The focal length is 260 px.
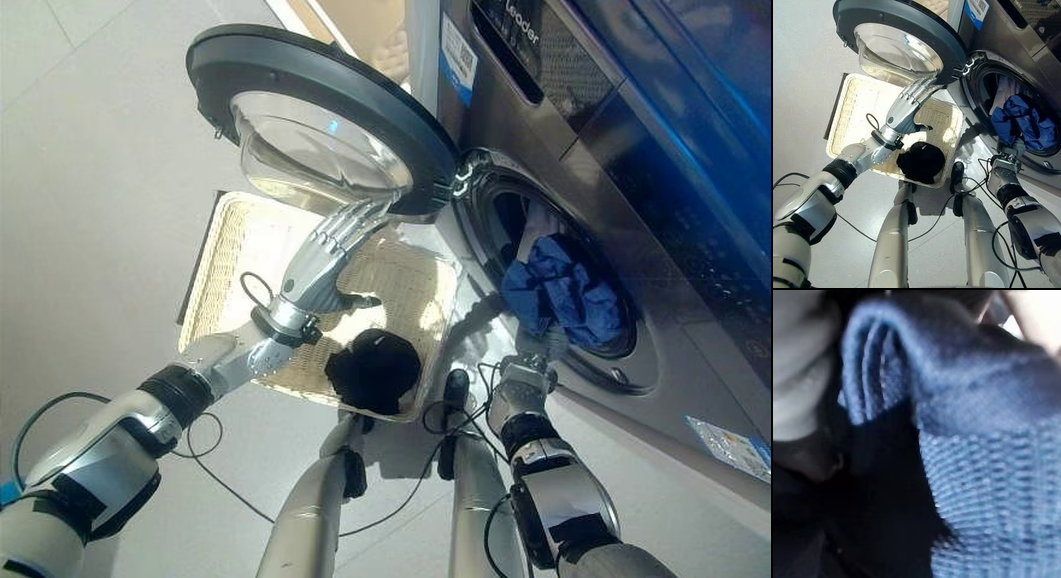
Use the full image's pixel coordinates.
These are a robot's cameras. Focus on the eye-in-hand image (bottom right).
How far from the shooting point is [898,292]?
0.066 metres

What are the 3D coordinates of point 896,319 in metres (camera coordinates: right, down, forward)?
(-0.005, -0.026, 0.063)

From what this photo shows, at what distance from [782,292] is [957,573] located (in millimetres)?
69

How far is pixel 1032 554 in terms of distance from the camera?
53 millimetres

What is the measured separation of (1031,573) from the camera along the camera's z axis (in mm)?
53

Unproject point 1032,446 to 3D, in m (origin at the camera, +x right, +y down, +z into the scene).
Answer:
(0.021, 0.002, 0.053)

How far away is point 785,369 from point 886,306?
0.028 meters

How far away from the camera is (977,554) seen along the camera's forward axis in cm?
5.7

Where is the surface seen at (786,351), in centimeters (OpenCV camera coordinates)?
(-3.0, -1.9, 5.7)

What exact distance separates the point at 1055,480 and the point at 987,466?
0.012 metres

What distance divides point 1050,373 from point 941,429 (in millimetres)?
22

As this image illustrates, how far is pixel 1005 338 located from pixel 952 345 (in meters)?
0.012

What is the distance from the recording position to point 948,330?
0.060m

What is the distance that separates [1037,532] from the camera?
0.054m

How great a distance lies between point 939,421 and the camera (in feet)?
0.192

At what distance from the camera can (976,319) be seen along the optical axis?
3.27 inches

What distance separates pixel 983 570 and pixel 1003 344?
0.046 meters

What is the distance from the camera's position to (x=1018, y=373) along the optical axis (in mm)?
55
